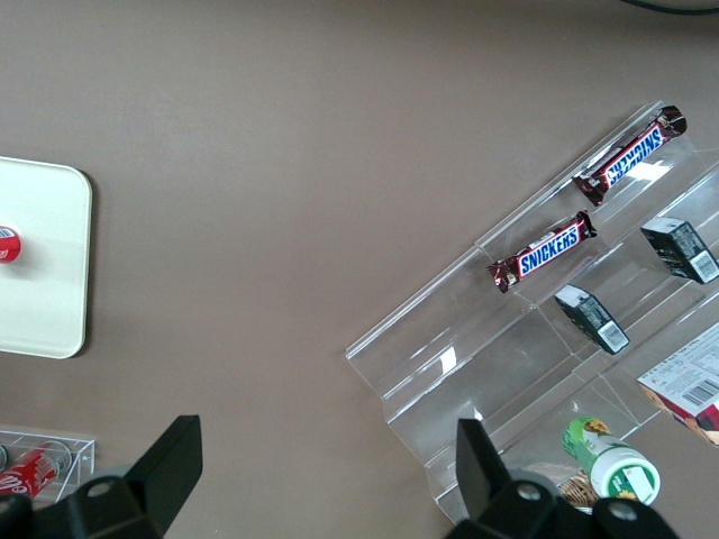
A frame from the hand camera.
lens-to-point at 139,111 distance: 57 cm
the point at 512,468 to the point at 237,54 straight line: 65 cm
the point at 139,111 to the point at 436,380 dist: 52 cm
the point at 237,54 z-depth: 56 cm
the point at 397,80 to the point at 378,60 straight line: 3 cm
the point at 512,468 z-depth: 60 cm
